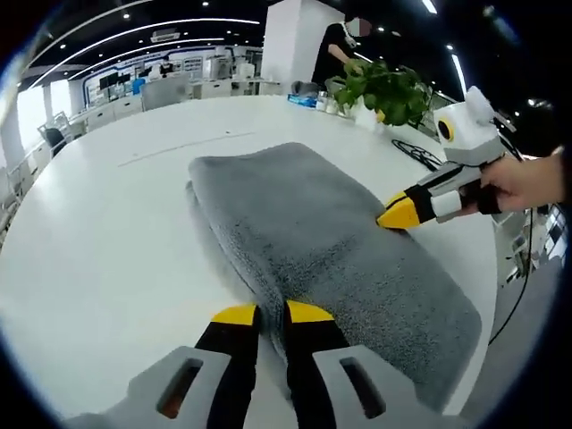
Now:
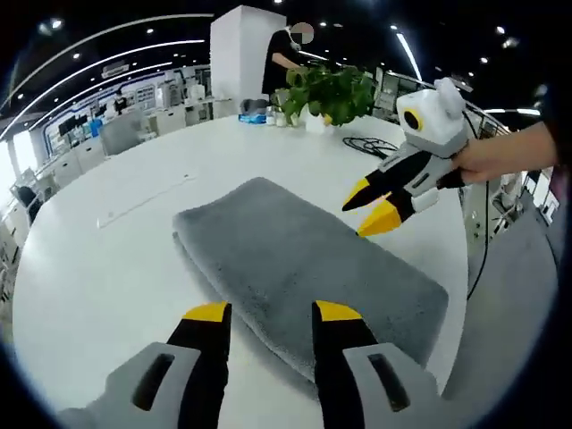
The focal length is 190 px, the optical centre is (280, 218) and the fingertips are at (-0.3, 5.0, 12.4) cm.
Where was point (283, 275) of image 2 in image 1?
[311, 254]
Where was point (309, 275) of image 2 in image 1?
[343, 263]
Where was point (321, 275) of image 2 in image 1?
[356, 265]
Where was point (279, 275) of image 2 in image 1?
[306, 252]
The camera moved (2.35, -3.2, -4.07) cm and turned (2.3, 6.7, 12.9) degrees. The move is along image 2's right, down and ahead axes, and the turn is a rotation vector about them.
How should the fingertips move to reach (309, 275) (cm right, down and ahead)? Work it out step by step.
Match in image 1: (343, 263)
Lens distortion: too large to triangulate
Estimated depth: about 19.4 cm
Right of the camera: about 3.2 cm
Down from the camera: about 6.1 cm
Offset = (right, down, depth) - fingertips = (3.2, 6.1, 19.4) - (-0.3, 5.0, 12.4) = (3.5, 1.1, 7.0) cm
Between the fingers? no
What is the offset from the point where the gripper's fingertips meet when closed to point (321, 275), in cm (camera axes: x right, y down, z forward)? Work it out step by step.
Match in image 1: (356, 265)
Lens distortion: too large to triangulate
Estimated depth: about 19.5 cm
Right of the camera: about 4.5 cm
Down from the camera: about 6.2 cm
Offset = (right, down, depth) - fingertips = (4.5, 6.2, 19.5) - (-0.3, 5.0, 12.4) = (4.8, 1.2, 7.1) cm
Between the fingers? no
